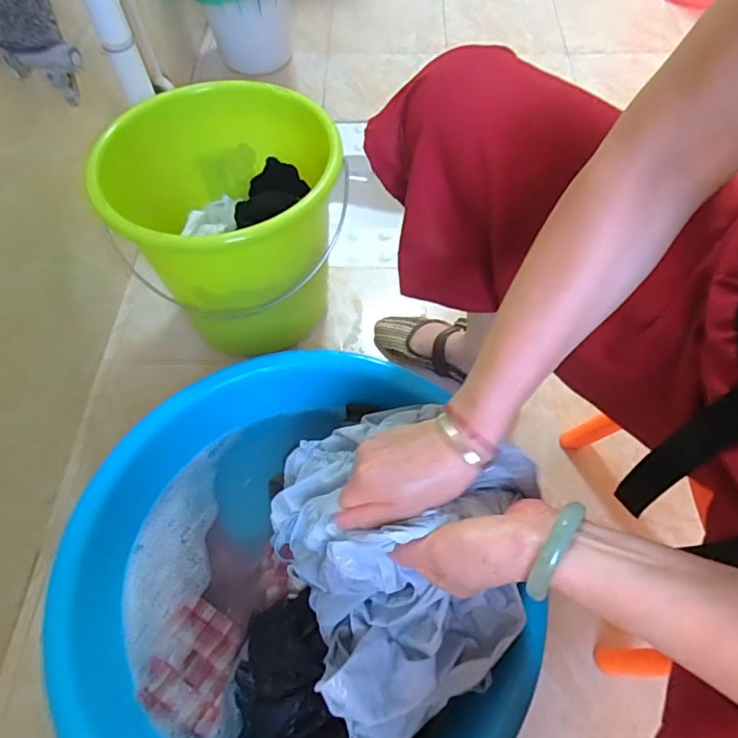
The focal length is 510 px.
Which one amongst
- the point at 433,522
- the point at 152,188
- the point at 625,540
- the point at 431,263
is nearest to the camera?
the point at 625,540

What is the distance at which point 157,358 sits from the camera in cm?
83.8

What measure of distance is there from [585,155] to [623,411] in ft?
0.851

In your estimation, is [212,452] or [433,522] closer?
[433,522]

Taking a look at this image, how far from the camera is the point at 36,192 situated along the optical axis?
69.0cm

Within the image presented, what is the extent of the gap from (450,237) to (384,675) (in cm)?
41.8

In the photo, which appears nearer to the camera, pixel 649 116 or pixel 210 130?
pixel 649 116

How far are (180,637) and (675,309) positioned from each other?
60.0 cm

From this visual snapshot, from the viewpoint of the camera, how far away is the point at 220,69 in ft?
4.032

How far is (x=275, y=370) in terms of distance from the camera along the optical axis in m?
0.640

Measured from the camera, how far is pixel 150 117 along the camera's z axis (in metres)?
0.687

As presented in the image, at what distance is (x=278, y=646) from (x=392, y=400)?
311 millimetres

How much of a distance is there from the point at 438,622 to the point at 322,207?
1.533ft

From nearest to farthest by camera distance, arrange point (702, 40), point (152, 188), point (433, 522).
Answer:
point (702, 40) < point (433, 522) < point (152, 188)

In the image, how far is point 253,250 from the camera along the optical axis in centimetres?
59.6

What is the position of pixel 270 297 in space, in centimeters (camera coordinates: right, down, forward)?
(-13.6, -9.9, 69.9)

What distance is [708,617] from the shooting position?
0.844 ft

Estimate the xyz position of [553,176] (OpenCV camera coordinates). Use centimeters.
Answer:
(16.2, -16.9, 44.2)

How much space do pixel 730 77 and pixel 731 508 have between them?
0.300 m

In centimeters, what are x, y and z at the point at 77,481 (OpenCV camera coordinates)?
(-44.5, 17.1, 77.8)

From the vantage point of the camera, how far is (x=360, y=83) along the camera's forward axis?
1.155 metres

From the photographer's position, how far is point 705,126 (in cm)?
25.7

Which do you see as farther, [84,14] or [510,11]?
[510,11]
